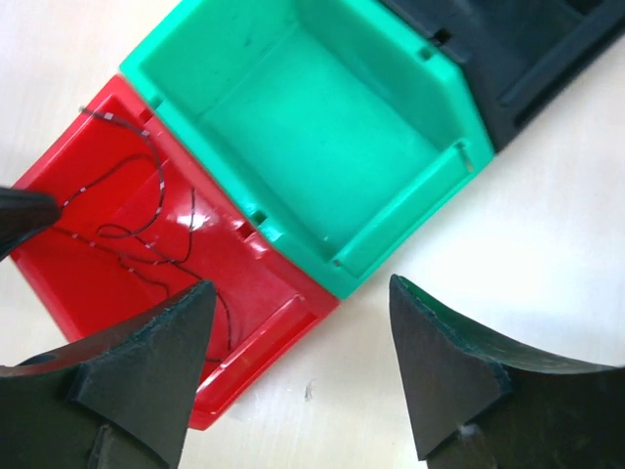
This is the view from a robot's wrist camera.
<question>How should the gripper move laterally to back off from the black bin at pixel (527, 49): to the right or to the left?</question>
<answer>left</answer>
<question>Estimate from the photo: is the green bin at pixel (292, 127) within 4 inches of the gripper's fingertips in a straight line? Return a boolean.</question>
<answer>false</answer>
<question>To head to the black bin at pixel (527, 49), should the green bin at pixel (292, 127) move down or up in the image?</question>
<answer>up</answer>
